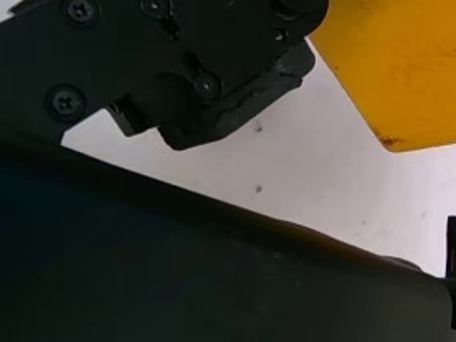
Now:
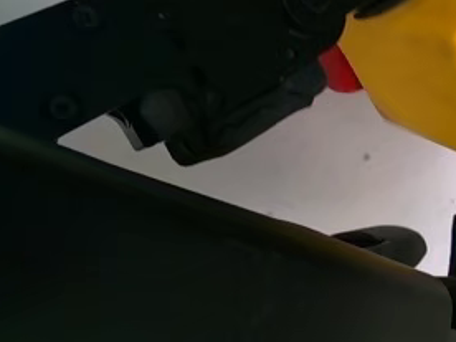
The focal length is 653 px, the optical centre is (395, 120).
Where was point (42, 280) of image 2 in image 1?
on the gripper
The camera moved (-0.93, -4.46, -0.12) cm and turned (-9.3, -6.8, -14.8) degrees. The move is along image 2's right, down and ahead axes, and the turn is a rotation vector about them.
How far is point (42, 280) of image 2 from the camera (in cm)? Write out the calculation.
In image 1: it moves with the camera, so can't triangulate
Depth: about 5.3 cm
